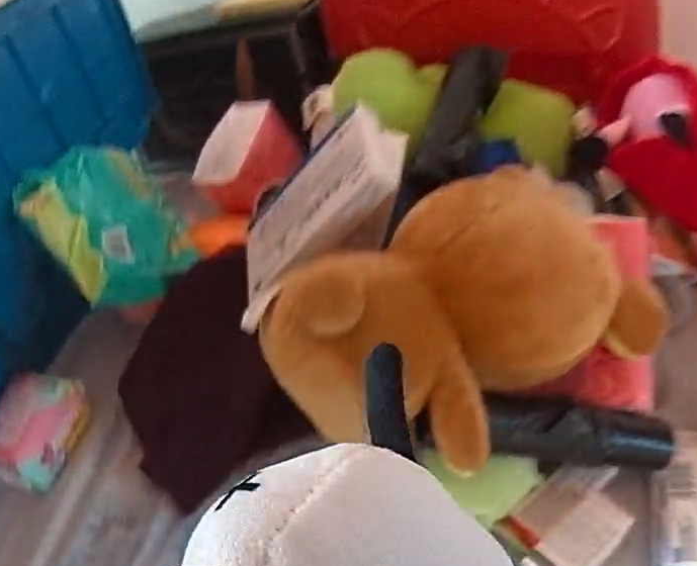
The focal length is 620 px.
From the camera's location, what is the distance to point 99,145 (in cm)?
51.3

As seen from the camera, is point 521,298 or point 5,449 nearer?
point 521,298

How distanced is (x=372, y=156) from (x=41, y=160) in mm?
283

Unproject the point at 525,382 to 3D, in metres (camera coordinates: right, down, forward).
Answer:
(0.081, 0.044, 0.278)

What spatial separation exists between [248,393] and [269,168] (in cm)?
20.0

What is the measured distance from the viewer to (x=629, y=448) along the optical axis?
11.89 inches

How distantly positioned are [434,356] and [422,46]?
1.091ft

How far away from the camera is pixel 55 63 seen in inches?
17.97

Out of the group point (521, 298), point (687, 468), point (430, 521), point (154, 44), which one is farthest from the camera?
point (154, 44)

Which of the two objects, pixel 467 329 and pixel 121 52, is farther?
pixel 121 52

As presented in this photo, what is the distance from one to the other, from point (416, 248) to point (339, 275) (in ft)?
0.150

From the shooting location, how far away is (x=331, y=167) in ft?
1.161

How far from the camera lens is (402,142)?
1.397 ft

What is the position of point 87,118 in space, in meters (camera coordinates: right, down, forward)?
(-0.218, -0.152, 0.497)

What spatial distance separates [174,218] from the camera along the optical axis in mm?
459

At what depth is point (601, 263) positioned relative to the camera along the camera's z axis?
273mm

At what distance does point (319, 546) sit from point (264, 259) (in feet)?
0.991

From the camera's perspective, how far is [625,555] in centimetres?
30.1

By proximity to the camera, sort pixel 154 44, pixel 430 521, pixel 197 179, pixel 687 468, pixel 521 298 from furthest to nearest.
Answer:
pixel 154 44 > pixel 197 179 > pixel 687 468 > pixel 521 298 > pixel 430 521

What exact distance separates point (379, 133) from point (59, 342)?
357 mm

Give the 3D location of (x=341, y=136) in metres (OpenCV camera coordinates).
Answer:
(-0.004, -0.085, 0.358)

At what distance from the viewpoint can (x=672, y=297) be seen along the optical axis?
1.387 ft

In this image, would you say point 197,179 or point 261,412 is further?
point 197,179
